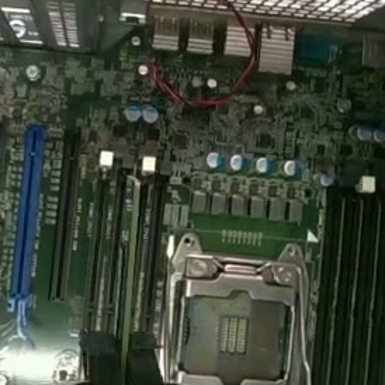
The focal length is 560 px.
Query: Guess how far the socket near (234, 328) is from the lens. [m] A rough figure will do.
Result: The depth is 0.31 metres.
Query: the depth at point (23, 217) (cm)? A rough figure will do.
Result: The camera is 28 centimetres from point (23, 217).
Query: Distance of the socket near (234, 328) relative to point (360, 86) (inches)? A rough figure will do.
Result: My estimate is 6 inches.
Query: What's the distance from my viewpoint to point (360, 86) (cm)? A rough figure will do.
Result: It's 32 centimetres away.
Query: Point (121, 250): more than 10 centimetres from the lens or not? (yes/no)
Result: Yes
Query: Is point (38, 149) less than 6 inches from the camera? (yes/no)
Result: No
